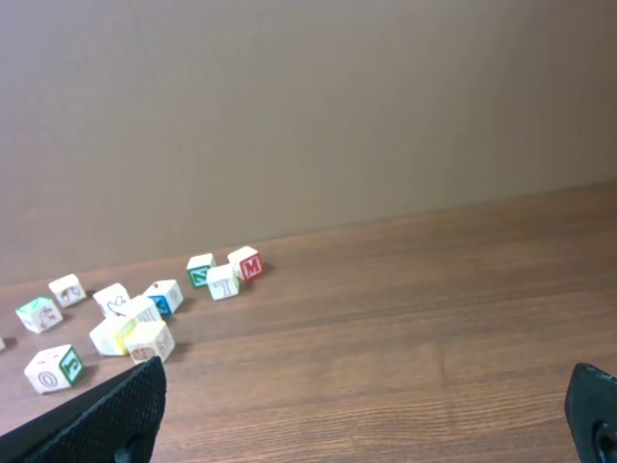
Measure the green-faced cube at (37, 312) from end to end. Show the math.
Actual span ≈ 4.0 cm
Opposite edges: (31, 301), (47, 329)
Span in pixels = sqrt((47 - 31)^2 + (329 - 301)^2) = 32 px
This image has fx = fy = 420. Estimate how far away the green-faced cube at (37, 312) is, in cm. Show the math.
Distance from the camera = focal length * actual span / span in pixels = 420 * 4.0 / 32 = 52.5 cm
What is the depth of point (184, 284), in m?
0.555
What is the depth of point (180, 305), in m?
0.508
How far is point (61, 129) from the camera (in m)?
0.559
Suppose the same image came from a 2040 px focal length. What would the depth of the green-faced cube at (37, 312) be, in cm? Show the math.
Distance from the camera = focal length * actual span / span in pixels = 2040 * 4.0 / 32 = 255.0 cm
